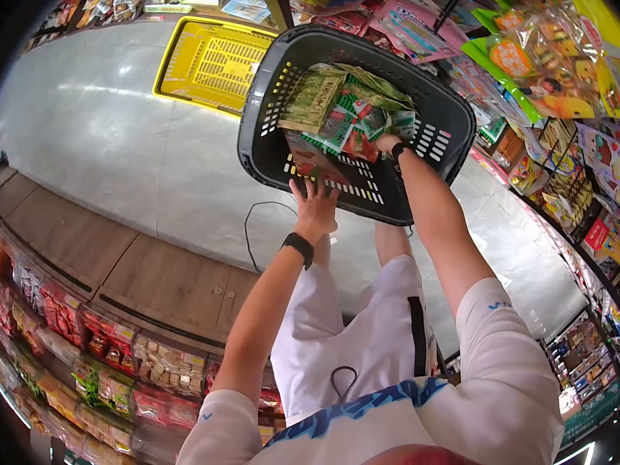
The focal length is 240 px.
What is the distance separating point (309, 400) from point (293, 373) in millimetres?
66

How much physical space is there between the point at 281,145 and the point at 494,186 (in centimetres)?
114.5

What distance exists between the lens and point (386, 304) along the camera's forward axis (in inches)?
19.57

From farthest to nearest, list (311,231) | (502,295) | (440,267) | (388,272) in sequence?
1. (388,272)
2. (311,231)
3. (440,267)
4. (502,295)

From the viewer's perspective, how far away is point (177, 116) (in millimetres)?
808

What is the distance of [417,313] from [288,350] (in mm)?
293

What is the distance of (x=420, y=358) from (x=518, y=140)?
0.95 m

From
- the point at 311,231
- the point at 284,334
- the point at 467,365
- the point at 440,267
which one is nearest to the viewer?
the point at 467,365

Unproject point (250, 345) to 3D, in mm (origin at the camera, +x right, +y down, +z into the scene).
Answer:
(-87, 157, 301)

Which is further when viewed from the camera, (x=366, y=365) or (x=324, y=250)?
(x=324, y=250)

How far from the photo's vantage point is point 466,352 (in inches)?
7.51

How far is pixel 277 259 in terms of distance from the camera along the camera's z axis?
0.40 metres

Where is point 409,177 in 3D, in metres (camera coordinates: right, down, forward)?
(0.186, -0.107, 0.415)

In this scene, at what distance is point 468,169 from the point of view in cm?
97.8

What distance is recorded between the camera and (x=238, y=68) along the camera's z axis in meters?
0.72

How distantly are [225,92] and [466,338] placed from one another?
0.97m

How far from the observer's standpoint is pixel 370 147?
785 mm

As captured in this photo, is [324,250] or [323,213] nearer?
[323,213]

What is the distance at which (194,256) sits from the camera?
3.914 ft

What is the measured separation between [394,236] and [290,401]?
544 millimetres

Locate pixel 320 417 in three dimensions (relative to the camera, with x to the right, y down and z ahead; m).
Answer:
(0.008, 0.227, 0.229)

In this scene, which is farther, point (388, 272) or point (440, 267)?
point (388, 272)

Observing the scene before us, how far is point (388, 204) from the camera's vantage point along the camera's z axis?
25.17 inches
